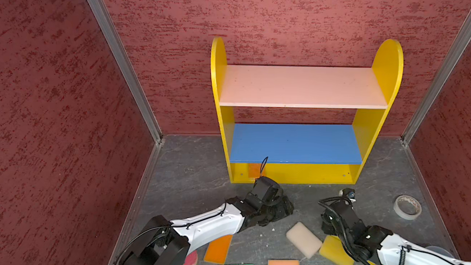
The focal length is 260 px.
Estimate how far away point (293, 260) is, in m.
0.863
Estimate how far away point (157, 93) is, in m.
1.095
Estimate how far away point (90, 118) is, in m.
0.807
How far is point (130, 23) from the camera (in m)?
0.880
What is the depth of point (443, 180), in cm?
102.1
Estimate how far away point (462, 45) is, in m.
0.916
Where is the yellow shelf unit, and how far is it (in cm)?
(299, 154), 92.8 cm
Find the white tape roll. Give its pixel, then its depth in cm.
(406, 207), 100.1 cm
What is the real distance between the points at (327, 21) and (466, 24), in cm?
46.4
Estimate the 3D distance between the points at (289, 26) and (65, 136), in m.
0.749
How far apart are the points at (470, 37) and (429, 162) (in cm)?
48.6
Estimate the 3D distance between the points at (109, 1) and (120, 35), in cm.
10.7
